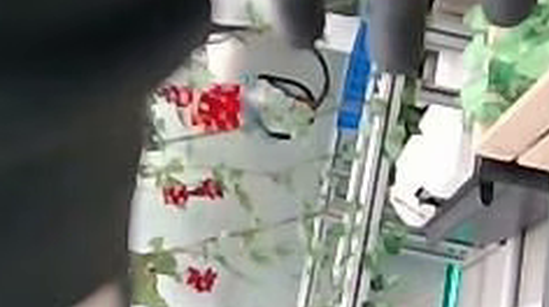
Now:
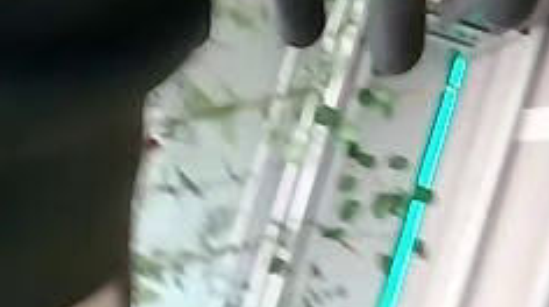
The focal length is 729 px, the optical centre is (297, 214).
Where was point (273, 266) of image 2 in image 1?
out of view
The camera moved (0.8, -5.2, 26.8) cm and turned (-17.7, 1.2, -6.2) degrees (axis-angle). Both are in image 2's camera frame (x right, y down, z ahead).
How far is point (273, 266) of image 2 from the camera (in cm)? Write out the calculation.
In image 1: out of view, so can't triangulate
Depth ≈ 84.5 cm
